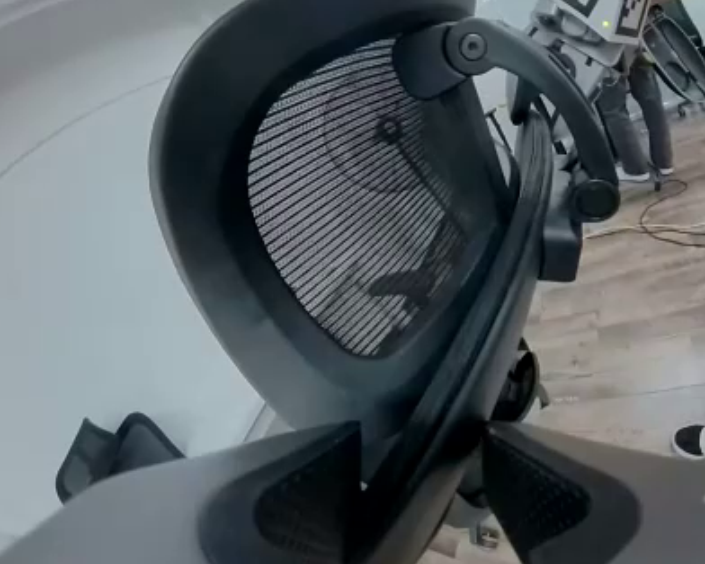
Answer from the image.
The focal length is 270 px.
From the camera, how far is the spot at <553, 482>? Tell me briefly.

The spot at <553, 482> is at a depth of 4.3 cm.

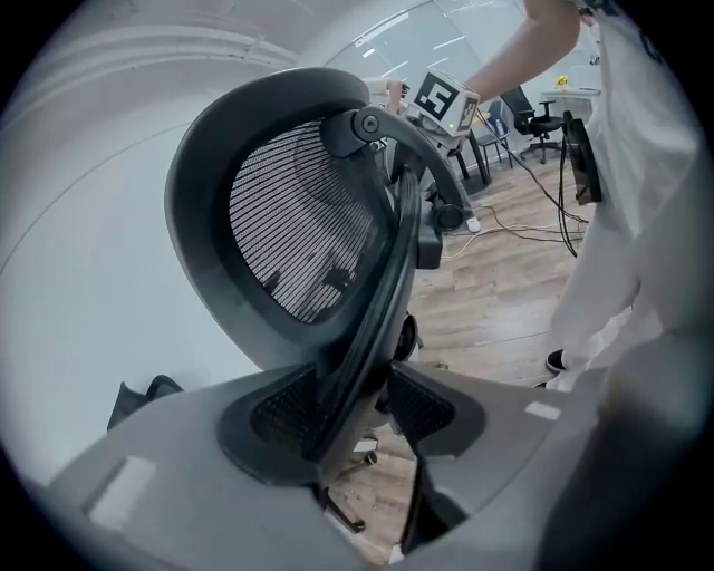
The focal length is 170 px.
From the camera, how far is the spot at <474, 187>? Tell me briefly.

The spot at <474, 187> is at a depth of 156.2 cm.

